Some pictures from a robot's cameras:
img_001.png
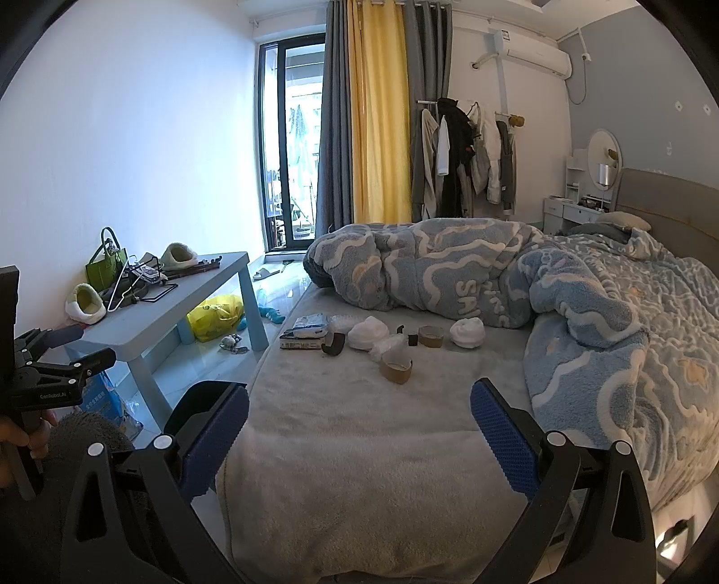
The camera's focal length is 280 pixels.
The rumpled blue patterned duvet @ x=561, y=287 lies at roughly 0.33 m from the camera.
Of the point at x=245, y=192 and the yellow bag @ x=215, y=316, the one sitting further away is the point at x=245, y=192.
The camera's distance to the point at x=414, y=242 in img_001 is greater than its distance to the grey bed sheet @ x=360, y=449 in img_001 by 0.33 m.
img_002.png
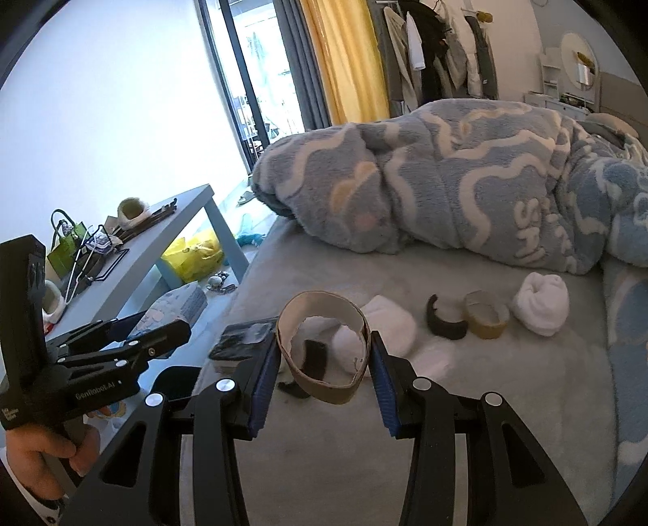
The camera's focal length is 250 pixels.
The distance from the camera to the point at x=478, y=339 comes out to 0.19 m.
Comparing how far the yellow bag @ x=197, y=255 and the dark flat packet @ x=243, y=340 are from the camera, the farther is the yellow bag.
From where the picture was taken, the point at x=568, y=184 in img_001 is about 1.85 m away.
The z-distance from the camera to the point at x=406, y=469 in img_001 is 0.24 m.
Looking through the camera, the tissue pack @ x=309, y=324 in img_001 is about 0.47 m away.
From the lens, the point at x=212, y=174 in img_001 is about 1.53 m away.
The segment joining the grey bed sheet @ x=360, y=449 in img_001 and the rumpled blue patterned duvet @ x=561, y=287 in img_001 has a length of 0.36 m.
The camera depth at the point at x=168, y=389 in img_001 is 0.94 m.
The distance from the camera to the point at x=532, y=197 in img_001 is 2.04 m.
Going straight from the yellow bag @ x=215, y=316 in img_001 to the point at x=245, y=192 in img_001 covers 1.29 m.
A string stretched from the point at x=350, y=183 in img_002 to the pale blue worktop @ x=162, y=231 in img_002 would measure 0.55 m.
